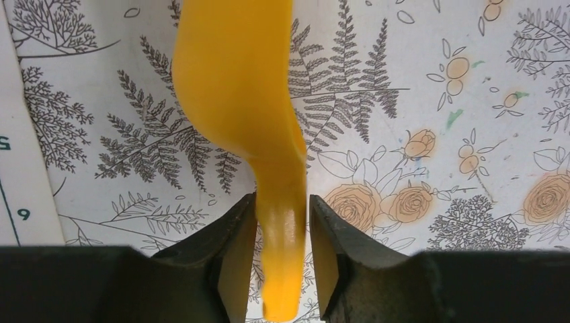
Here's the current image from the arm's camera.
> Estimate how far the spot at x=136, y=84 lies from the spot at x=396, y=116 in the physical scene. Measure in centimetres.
Looks like 13.0 cm.
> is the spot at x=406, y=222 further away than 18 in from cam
nope
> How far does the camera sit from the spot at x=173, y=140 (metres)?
Its depth is about 0.141 m.
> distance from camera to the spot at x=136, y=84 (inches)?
The camera is 5.1 in from the spot at x=136, y=84.
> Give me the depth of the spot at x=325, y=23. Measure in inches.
Estimated at 5.2 in.
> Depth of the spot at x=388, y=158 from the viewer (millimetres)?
The camera is 165 mm from the spot at x=388, y=158.
